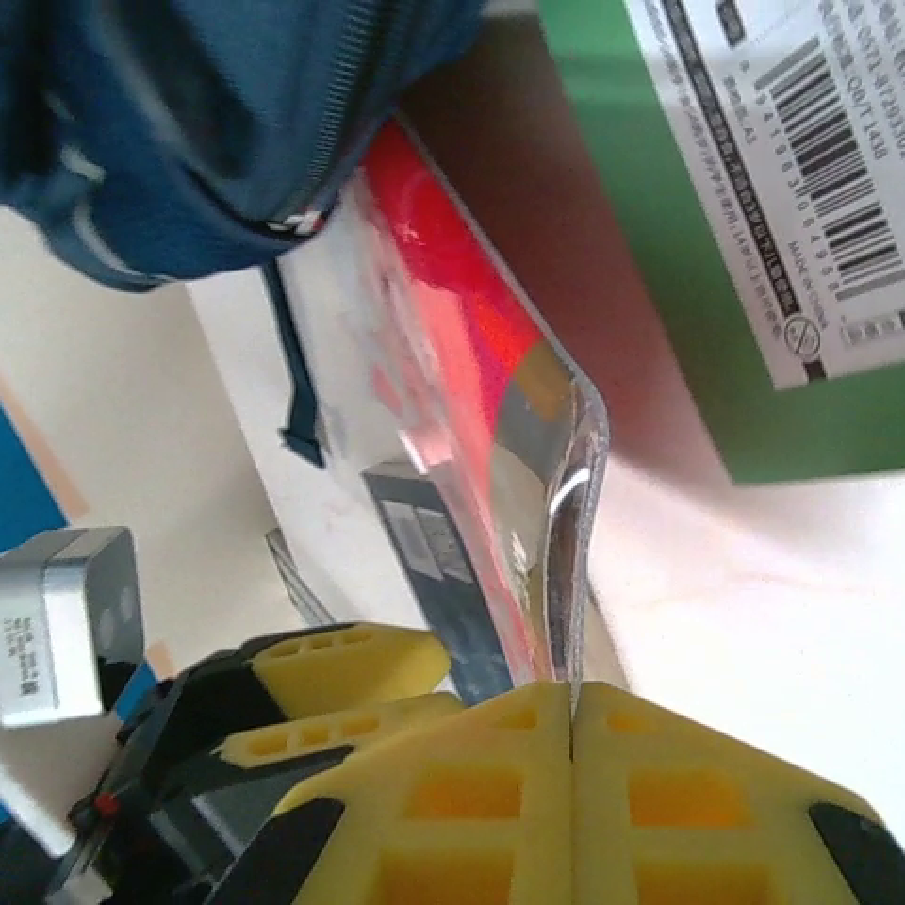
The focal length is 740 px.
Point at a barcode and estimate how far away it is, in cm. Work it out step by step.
Location: (839, 187)
Edge pixels: (786, 59), (875, 289)
Size in pixels = √((875 - 786)² + (289 - 59)²) = 247 px
Actual size ≈ 2.5 cm
Depth = focal length · actual size / size in pixels = 740 · 2.5 / 247 = 7.5 cm
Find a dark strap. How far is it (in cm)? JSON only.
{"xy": [298, 434], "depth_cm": 34.6}
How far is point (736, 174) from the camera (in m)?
0.085
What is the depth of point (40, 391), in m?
0.501
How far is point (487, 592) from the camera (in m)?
0.225
